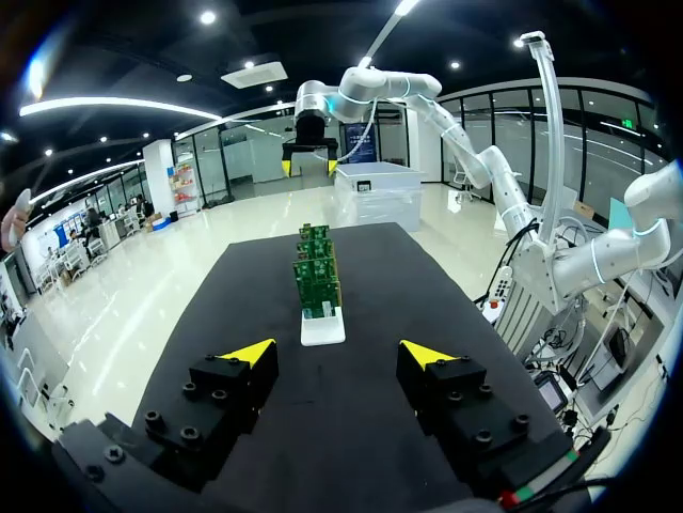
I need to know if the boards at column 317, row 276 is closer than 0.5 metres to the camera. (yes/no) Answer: yes
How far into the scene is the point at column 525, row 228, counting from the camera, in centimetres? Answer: 54.1 centimetres, roughly.
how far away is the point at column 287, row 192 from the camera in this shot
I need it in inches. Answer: 213.5 inches, roughly.
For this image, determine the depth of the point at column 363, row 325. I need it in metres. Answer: 0.416 metres.
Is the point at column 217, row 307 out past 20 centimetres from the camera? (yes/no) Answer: yes
